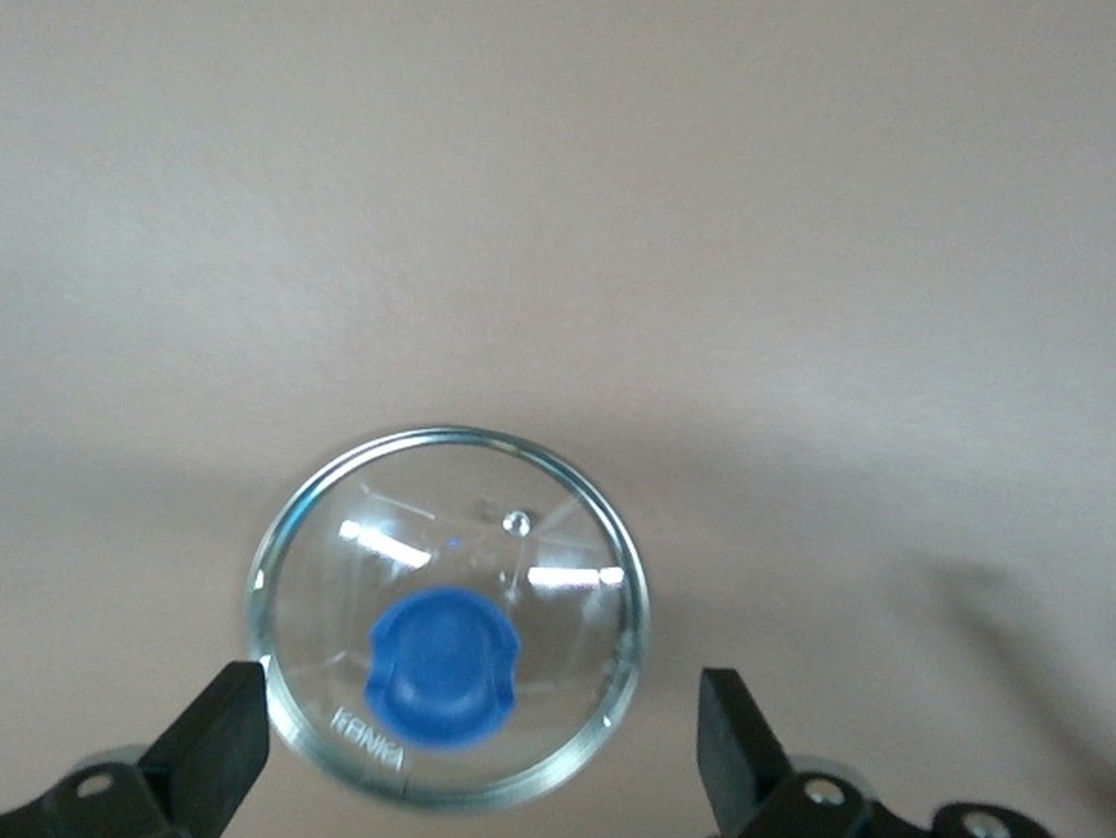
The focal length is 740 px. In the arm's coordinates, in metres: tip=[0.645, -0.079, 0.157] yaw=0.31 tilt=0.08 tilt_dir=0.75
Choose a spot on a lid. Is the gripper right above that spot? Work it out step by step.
Lid: at (451, 613)
Spot straight below the gripper: (479, 554)
Offset right in the image ≈ -0.012 m
Offset up in the image ≈ -0.010 m
Image right, in the arm's axes = (cos(yaw), sin(yaw)) = (cos(0.31), sin(0.31)) = (0.952, 0.305)
Image up, in the arm's axes = (-sin(yaw), cos(yaw)) = (-0.305, 0.952)
Move = offset right × image right + offset up × image up = -0.012 × (0.952, 0.305) + (-0.010) × (-0.305, 0.952) = (-0.008, -0.013) m
Target = tip + move = (0.645, -0.079) + (-0.008, -0.013) = (0.637, -0.092) m
Length of the move = √((-0.008)² + (-0.013)²) = 0.015 m
Lined up (within 0.02 m)? 0.015 < 0.02, so yes
